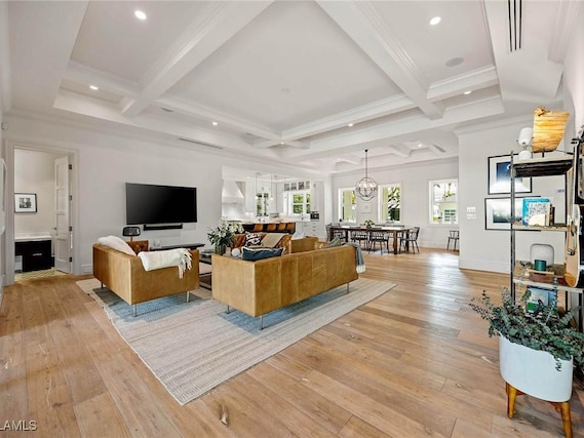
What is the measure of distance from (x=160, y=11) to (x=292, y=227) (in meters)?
6.88

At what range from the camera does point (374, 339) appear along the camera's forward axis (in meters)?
2.68

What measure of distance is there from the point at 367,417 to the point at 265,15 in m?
3.62

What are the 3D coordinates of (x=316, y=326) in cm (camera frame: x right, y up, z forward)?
(27, -118, 295)

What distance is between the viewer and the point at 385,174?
407 inches

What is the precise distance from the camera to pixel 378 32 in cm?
287

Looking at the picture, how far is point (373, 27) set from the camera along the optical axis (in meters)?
2.76

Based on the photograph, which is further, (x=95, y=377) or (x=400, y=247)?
(x=400, y=247)

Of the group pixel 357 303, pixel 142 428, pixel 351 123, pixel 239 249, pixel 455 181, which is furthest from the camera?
pixel 455 181

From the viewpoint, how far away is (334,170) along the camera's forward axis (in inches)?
446

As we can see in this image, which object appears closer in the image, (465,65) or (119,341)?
(119,341)

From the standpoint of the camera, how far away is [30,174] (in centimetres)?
629

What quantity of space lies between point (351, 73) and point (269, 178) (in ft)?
27.0

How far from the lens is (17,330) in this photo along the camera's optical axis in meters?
2.87

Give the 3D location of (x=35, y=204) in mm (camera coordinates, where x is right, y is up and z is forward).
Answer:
(-5934, 334, 6305)

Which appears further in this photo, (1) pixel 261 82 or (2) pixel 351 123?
(2) pixel 351 123

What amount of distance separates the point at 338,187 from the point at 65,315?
1009 centimetres

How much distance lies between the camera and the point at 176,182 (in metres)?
6.83

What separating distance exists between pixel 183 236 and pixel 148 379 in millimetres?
5249

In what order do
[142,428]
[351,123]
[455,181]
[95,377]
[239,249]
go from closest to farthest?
[142,428]
[95,377]
[239,249]
[351,123]
[455,181]

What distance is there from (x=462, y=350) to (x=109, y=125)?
671cm

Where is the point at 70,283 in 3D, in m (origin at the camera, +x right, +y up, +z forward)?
(-3.83, -1.12, 4.71)

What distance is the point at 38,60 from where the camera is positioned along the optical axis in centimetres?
315
